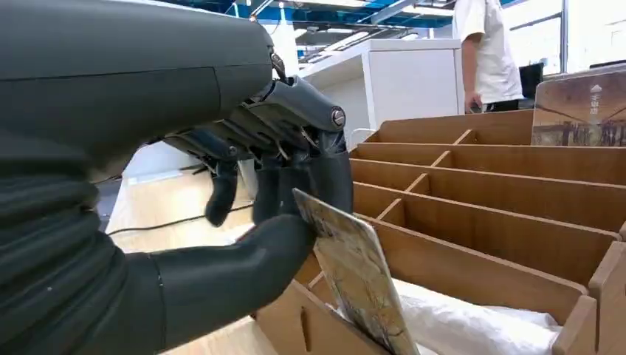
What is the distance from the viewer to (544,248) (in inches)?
5.11

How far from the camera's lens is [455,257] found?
0.140m

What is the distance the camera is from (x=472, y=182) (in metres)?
0.176

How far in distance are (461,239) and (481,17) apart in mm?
1706

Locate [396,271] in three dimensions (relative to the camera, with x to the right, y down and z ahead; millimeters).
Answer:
(44, 50, 173)

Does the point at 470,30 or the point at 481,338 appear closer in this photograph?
the point at 481,338

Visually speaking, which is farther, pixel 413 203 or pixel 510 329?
pixel 413 203

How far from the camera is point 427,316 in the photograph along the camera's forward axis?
0.434 feet

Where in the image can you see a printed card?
[358, 277]

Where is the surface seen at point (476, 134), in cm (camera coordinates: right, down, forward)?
(11.0, -3.1, 21.8)

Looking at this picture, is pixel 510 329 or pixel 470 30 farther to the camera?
pixel 470 30

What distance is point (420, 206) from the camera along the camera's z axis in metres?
0.181

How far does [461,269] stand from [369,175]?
0.118 metres

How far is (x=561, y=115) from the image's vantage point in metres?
0.173

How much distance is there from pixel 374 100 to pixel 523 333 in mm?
396

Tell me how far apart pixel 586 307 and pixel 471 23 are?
5.643 feet

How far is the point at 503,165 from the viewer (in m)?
0.183

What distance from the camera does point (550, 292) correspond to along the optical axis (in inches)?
4.29
